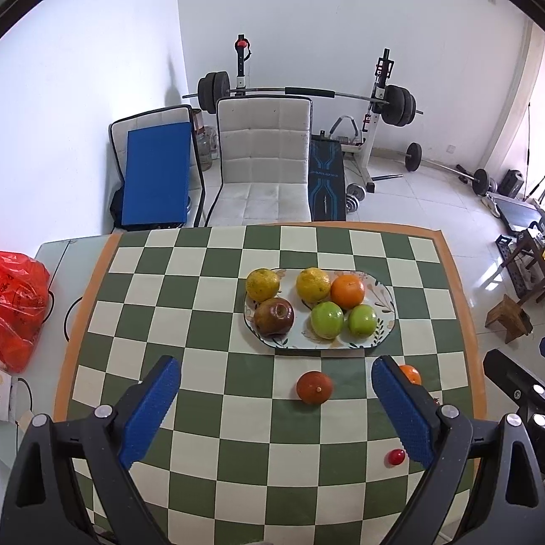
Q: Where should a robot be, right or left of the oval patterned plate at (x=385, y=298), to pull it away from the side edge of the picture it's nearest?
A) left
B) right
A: A) left
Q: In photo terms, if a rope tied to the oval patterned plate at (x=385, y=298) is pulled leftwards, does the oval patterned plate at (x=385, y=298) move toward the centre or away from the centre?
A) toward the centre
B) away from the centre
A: A) toward the centre
